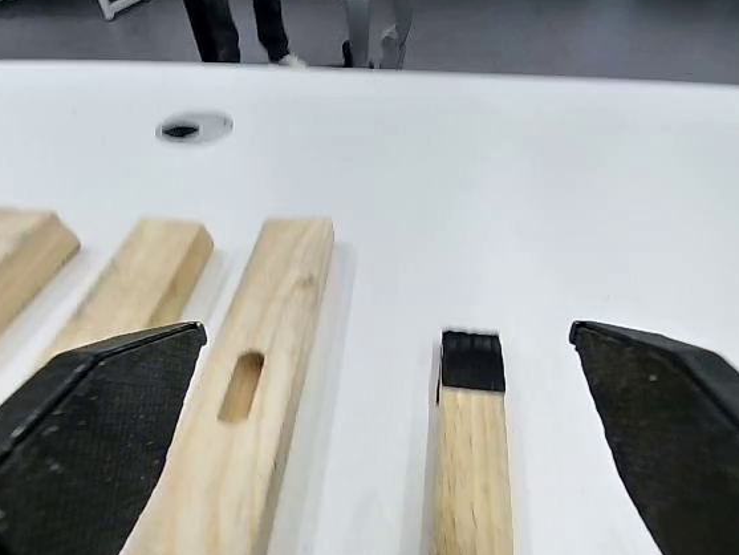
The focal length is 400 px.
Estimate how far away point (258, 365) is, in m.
0.17
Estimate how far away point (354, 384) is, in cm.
18.0
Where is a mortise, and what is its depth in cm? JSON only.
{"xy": [238, 402], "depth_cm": 15.4}
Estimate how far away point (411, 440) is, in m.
0.16
